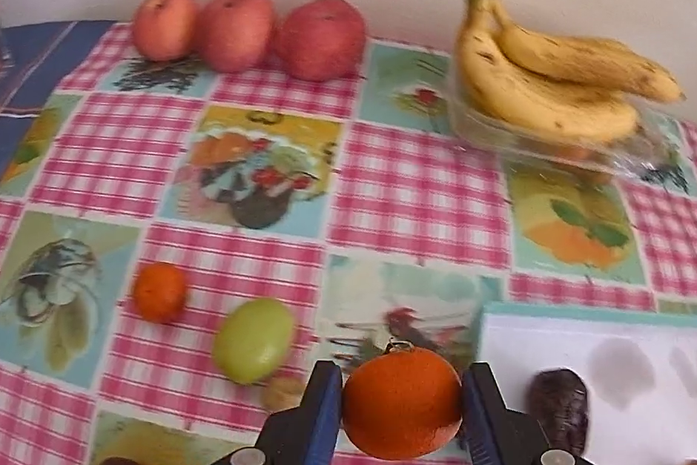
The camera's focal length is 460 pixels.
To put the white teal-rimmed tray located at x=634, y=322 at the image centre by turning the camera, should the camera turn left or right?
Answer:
right
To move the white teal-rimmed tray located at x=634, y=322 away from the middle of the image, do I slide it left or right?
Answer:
right
